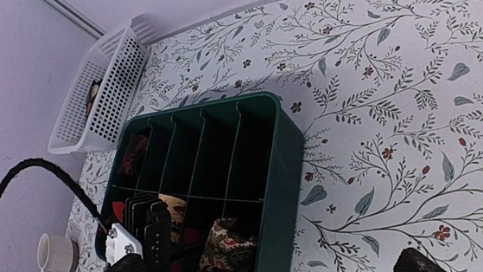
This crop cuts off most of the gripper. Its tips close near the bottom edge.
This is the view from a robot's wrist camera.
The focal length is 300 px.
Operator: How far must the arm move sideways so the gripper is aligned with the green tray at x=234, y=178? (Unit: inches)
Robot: left: 1.4 in
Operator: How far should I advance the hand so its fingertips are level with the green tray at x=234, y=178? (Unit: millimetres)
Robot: approx. 197 mm
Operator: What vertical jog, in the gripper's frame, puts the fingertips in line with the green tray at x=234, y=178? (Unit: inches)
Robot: down: 4.2 in
